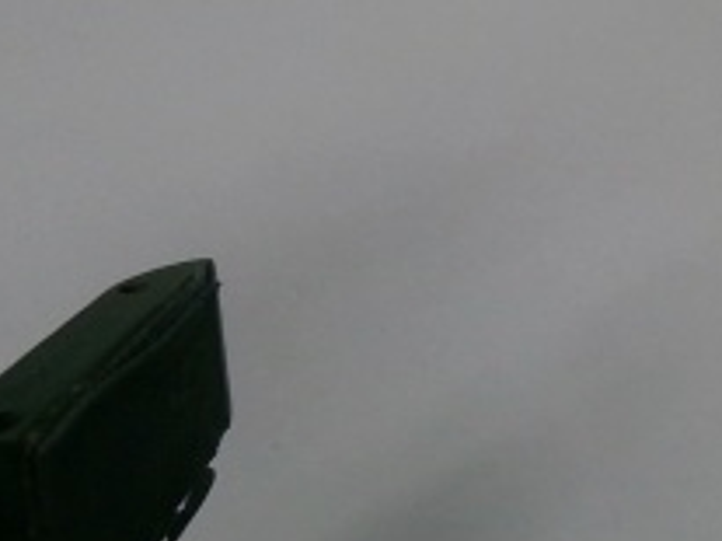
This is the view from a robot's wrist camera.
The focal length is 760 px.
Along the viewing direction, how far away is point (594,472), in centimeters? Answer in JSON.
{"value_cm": 15}
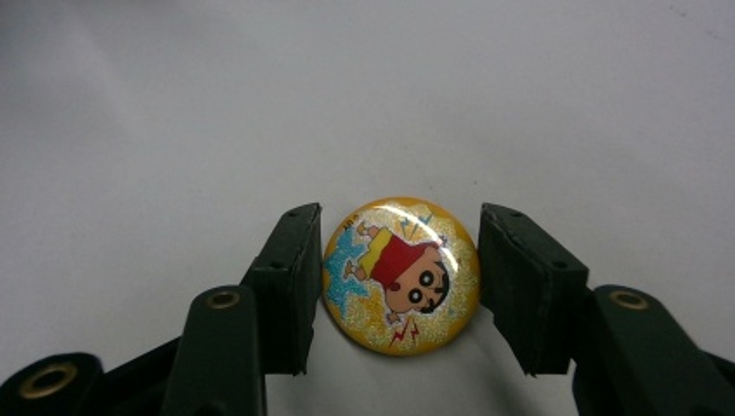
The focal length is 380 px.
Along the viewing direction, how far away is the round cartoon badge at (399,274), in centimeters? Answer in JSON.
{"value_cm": 9}
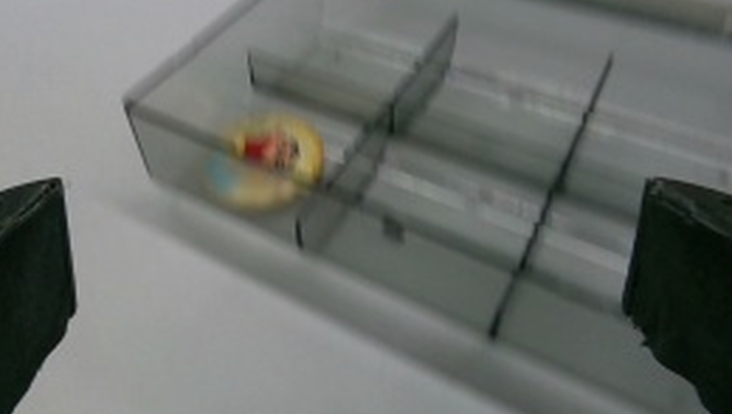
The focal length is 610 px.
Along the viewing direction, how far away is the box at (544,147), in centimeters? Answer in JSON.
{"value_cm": 23}
